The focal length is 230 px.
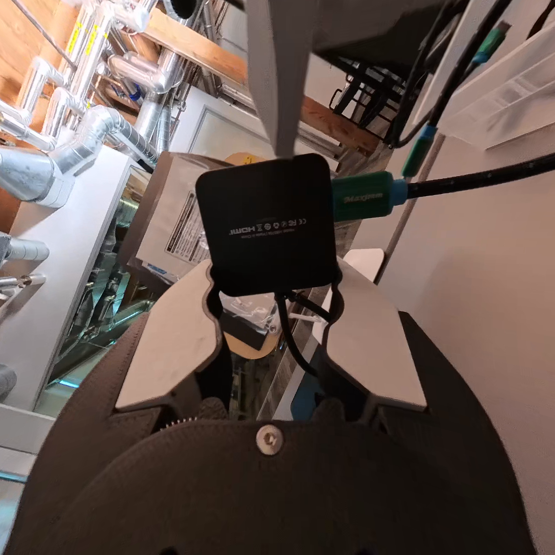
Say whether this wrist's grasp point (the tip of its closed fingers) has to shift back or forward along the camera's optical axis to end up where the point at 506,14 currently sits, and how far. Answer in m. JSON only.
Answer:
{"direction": "forward", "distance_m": 0.216}

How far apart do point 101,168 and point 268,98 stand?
312.7 cm

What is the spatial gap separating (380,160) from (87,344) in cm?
543.7

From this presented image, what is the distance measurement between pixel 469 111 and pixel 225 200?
1.029ft

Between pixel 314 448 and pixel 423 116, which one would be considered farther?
pixel 423 116

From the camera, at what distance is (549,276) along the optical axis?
192mm

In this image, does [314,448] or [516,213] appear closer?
[314,448]

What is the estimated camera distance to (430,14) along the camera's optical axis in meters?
0.688

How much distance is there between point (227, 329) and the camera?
1.390 ft

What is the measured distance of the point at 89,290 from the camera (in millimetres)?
3191

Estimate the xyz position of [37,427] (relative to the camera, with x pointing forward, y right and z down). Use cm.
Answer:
(241.0, -248.2, 154.8)

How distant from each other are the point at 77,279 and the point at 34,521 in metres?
3.176

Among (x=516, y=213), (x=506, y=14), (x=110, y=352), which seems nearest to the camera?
(x=110, y=352)

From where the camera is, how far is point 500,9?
136mm

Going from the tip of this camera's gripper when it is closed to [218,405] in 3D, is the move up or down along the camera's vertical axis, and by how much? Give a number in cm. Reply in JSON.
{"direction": "down", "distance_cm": 4.2}

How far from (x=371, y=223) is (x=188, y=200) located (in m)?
0.390

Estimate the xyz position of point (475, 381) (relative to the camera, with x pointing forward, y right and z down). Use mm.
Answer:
(211, 179, 94)

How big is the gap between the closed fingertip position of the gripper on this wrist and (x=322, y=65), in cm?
561.5

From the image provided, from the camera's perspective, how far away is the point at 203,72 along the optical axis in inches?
136.17

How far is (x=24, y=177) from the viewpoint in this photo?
1897 millimetres

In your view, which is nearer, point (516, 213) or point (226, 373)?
point (226, 373)

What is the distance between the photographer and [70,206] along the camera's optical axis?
2381 mm

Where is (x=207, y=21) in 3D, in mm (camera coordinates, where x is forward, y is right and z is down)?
(2906, -871, -3194)

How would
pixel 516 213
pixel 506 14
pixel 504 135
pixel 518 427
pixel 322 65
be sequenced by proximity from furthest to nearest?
pixel 322 65 > pixel 506 14 > pixel 504 135 > pixel 516 213 > pixel 518 427

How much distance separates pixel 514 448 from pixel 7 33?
3709 mm

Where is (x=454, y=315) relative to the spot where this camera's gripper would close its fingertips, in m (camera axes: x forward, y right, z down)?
(0.111, 0.194, 0.051)

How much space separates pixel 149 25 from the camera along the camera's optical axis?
231.6cm
